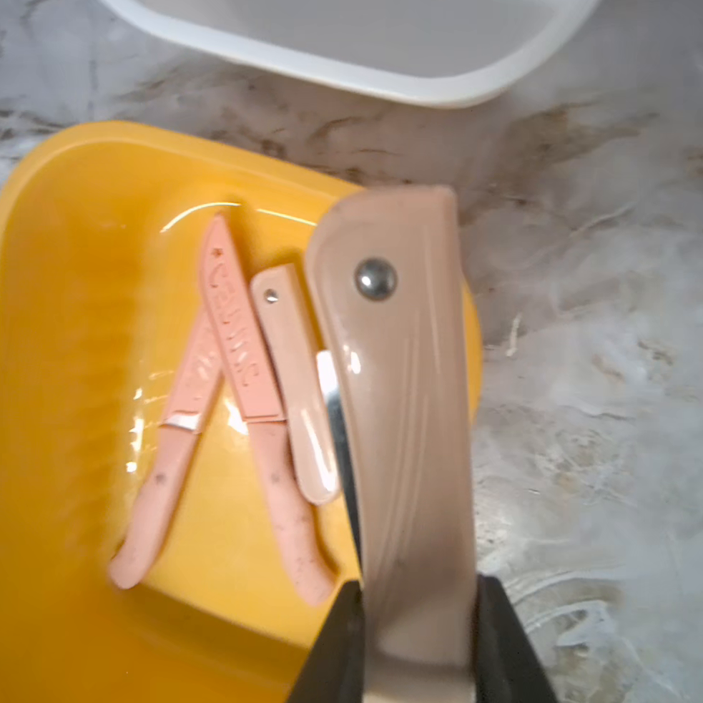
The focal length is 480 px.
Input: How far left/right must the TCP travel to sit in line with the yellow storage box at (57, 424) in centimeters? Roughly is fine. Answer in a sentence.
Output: The lateral shift required before the jaws line up with the yellow storage box at (57, 424) is 15 cm to the left.
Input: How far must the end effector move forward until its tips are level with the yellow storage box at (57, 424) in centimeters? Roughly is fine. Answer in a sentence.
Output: Measured along the approach axis, the fingertips are short of the yellow storage box at (57, 424) by 10 cm.
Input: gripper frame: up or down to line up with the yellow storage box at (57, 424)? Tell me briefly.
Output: Move down.
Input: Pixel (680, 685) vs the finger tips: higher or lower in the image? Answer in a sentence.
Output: In the image, pixel (680, 685) appears lower than the finger tips.
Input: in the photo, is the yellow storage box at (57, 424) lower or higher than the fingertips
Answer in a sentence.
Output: In the photo, the yellow storage box at (57, 424) appears higher than the fingertips.
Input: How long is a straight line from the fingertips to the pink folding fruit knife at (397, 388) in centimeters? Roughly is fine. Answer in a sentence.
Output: From the end effector fingertips to the pink folding fruit knife at (397, 388) it is 5 cm.
